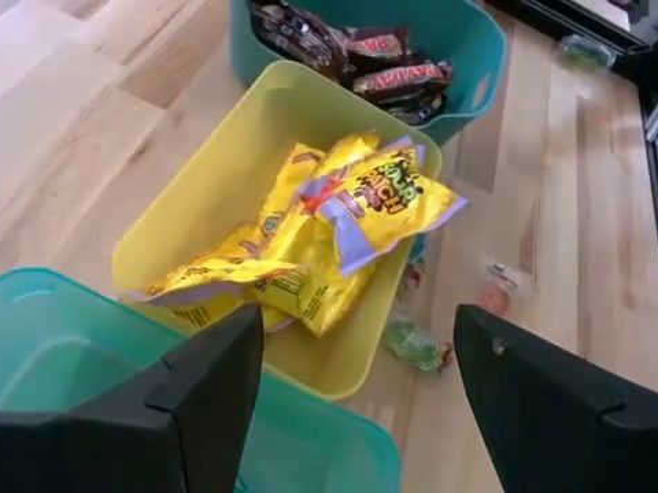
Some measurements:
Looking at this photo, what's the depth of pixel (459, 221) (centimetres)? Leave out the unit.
36.4

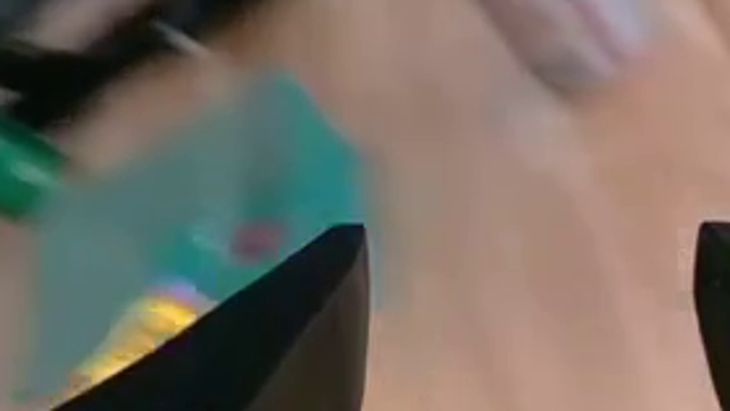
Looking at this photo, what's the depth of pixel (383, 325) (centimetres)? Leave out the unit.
41.3

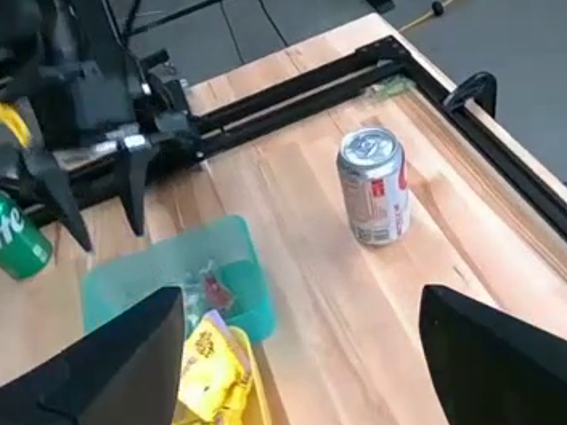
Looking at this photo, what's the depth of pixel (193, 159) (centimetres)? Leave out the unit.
71.2

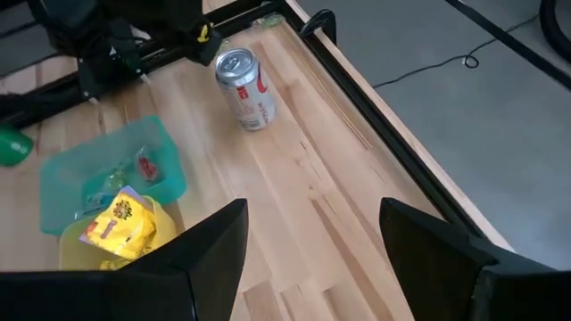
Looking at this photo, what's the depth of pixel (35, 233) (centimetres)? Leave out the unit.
44.8

